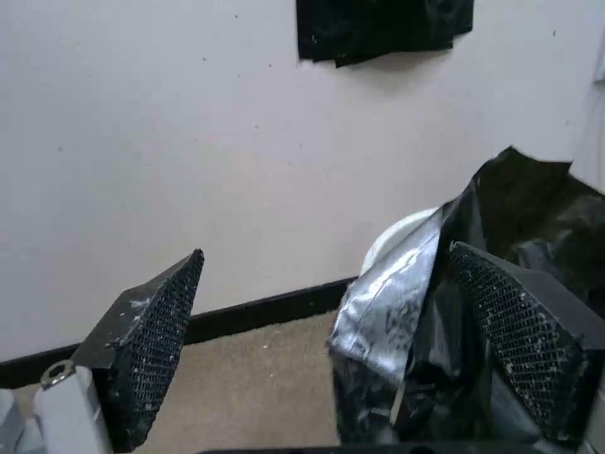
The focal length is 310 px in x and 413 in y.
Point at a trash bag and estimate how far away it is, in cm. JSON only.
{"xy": [347, 32], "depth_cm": 49.9}
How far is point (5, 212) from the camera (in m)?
0.53
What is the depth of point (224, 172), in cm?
56.4
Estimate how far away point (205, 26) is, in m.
0.48
